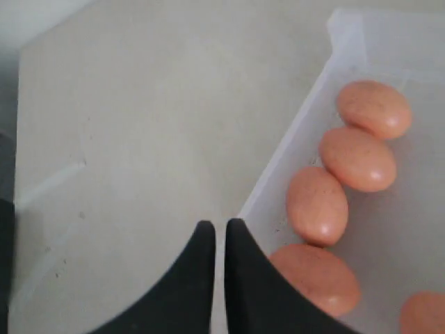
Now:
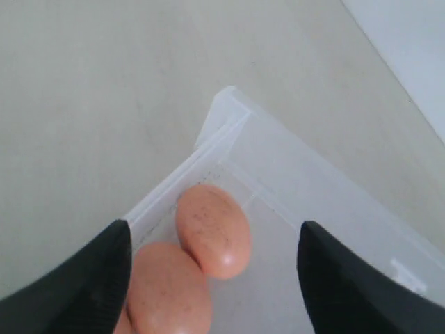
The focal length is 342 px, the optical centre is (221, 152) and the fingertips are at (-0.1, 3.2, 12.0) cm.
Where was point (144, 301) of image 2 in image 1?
[335, 159]
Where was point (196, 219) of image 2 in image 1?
[350, 104]
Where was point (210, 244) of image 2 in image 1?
[369, 115]
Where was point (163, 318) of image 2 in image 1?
[352, 163]
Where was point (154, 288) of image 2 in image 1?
[338, 149]
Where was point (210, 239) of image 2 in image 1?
[366, 111]
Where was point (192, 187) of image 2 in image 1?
[342, 88]
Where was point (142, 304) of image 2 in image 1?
[335, 160]
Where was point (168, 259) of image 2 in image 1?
[342, 134]
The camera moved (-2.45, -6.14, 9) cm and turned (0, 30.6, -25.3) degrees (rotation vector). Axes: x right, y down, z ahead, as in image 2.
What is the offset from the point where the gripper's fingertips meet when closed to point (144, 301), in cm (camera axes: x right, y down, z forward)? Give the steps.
Same point in image 1: (335, 159)
Lens distortion: small
With the camera's turn undone = (335, 159) rotated by (0, -30.6, 25.3) degrees = (139, 166)
Disparity in y = 166 − 301 = -135 px
Pixels from centre = 166 − 152 = 14 px
Depth = (focal length × move down − pixels from centre × move ahead) ÷ disparity = (342 × (-6.14) − 14 × 9) ÷ (-135) = (-2099.88 − 126) ÷ (-135) = -2225.88 ÷ (-135) = 16.5 cm
Right of the camera = (x − centre x) × depth ÷ focal length = (144 − 221) × 16.5 ÷ 342 = -3.7 cm
Down from the camera = (y − centre y) × depth ÷ focal length = (301 − 152) × 16.5 ÷ 342 = 7.2 cm
Offset = (right, down, depth) − fingertips = (-3.7, 7.2, 16.5) − (-0.1, 3.2, 12.0) = (-3.6, 4.0, 4.5) cm
Would the fingertips close on that exact spot? no
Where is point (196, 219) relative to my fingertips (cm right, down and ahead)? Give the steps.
Same point in image 1: (350, 104)
Lens distortion: small
With the camera's turn undone = (350, 104) rotated by (0, -30.6, 25.3) degrees = (174, 124)
Disparity in y = 124 − 219 = -95 px
Pixels from centre = 124 − 152 = -28 px
Depth = (focal length × move down − pixels from centre × move ahead) ÷ disparity = (342 × (-6.14) − (-28) × 9) ÷ (-95) = (-2099.88 − (-252)) ÷ (-95) = -1847.88 ÷ (-95) = 19.5 cm
Right of the camera = (x − centre x) × depth ÷ focal length = (196 − 221) × 19.5 ÷ 342 = -1.4 cm
Down from the camera = (y − centre y) × depth ÷ focal length = (219 − 152) × 19.5 ÷ 342 = 3.8 cm
Offset = (right, down, depth) − fingertips = (-1.4, 3.8, 19.5) − (-0.1, 3.2, 12.0) = (-1.3, 0.6, 7.5) cm
Would the fingertips close on that exact spot? no
